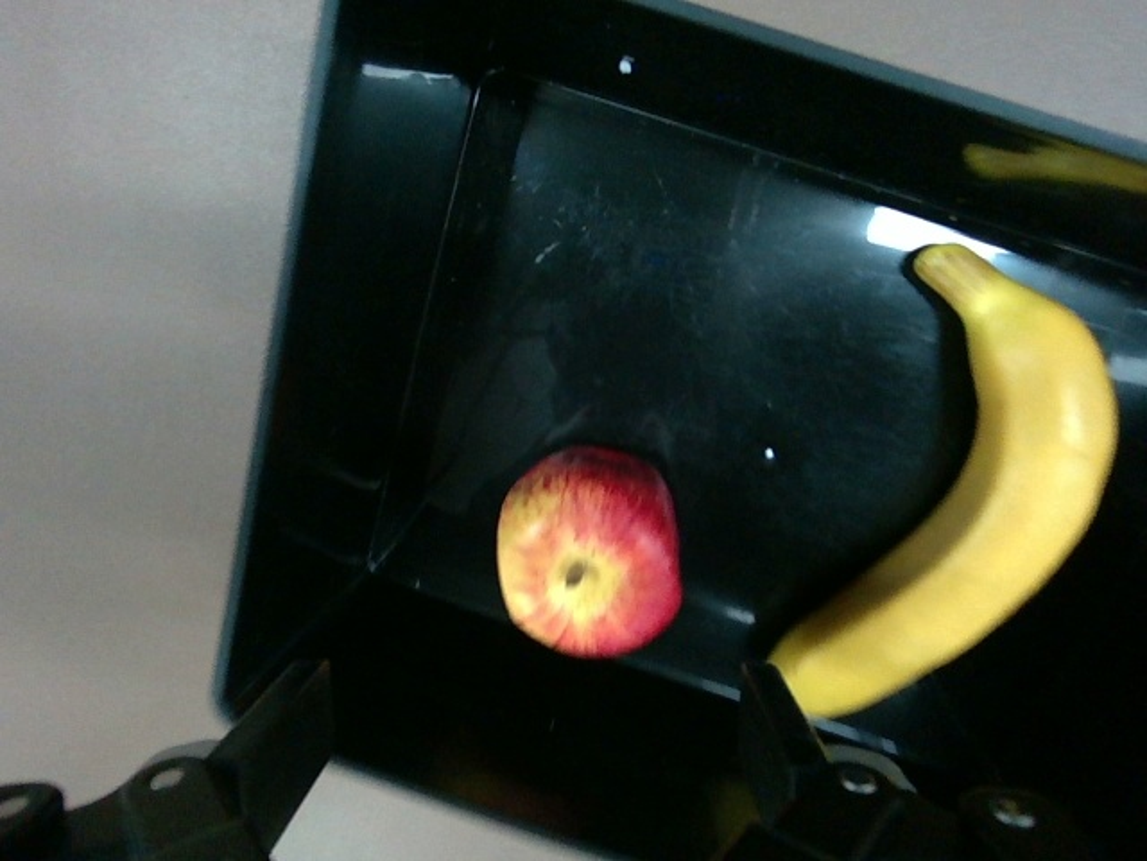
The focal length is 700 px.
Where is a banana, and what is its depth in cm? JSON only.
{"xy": [1004, 521], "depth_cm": 23.7}
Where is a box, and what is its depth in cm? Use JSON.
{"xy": [717, 305], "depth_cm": 26.4}
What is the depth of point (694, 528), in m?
0.290
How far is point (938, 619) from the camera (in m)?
0.246
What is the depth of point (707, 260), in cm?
26.0
